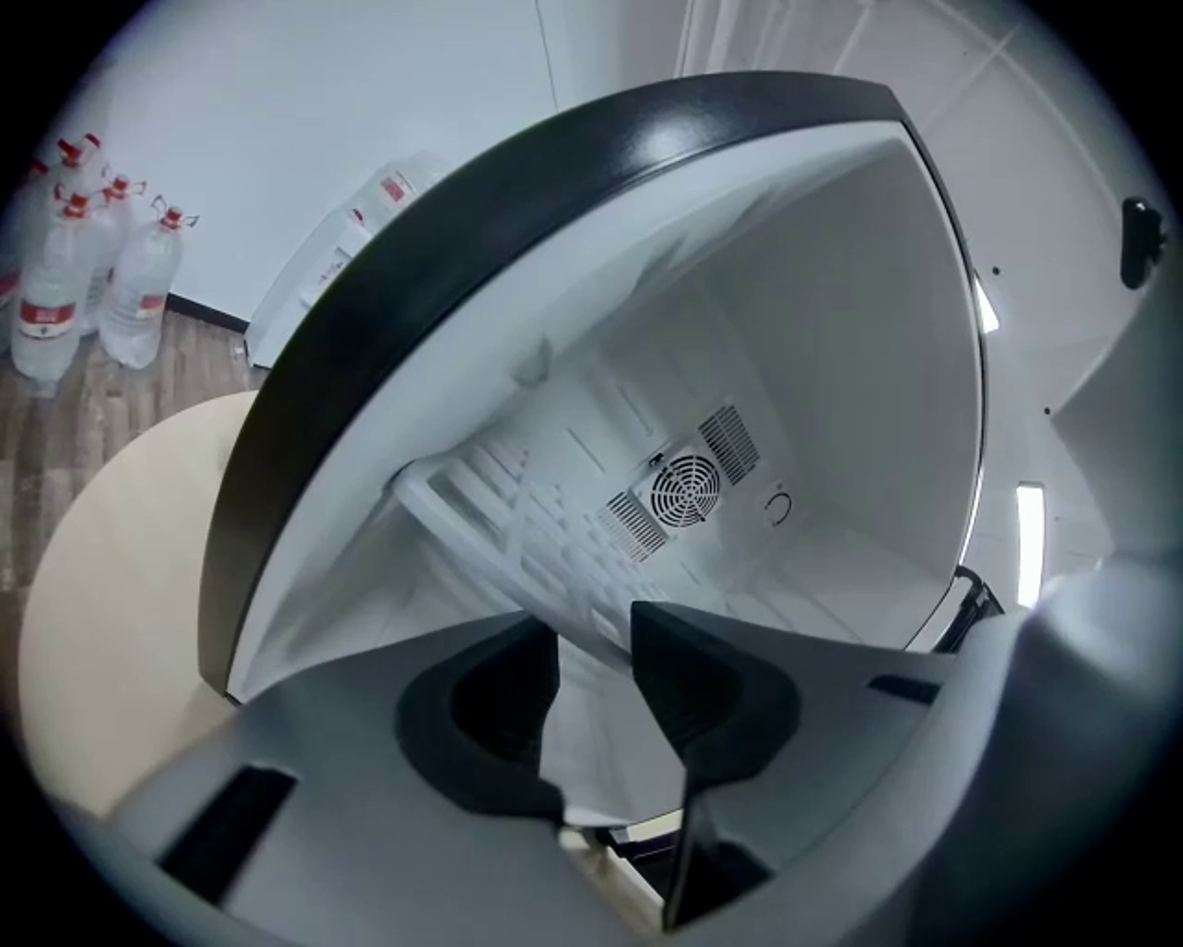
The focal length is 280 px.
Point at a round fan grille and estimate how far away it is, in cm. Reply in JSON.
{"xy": [681, 496], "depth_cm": 29.5}
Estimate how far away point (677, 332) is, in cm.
24.4
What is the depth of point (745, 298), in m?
0.21
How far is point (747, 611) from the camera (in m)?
0.31
